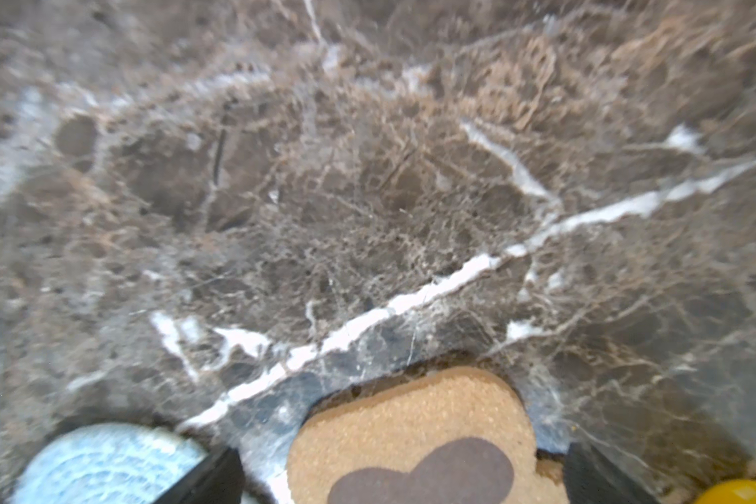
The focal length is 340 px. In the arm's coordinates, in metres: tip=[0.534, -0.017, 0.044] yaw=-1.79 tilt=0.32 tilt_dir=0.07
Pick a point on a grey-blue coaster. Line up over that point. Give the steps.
Grey-blue coaster: at (101, 473)
Going straight down, the gripper lands at: (405, 418)
Offset right in the picture: about -0.117 m
Offset up in the picture: about -0.027 m
Picture right, in the arm's axes = (cos(yaw), sin(yaw)) = (cos(-1.79), sin(-1.79)) = (-0.217, -0.976)
Picture up, in the arm's axes = (-sin(yaw), cos(yaw)) = (0.976, -0.217)
Move = offset right * picture right + offset up * picture up = -0.117 * (-0.217, -0.976) + (-0.027) * (0.976, -0.217) = (-0.001, 0.120) m
Target = tip + move = (0.534, -0.017) + (-0.001, 0.120) = (0.533, 0.103) m
Length of the move = sqrt((-0.001)^2 + 0.120^2) = 0.120 m
Already lined up (within 0.02 m)? 0.120 >= 0.02, so no
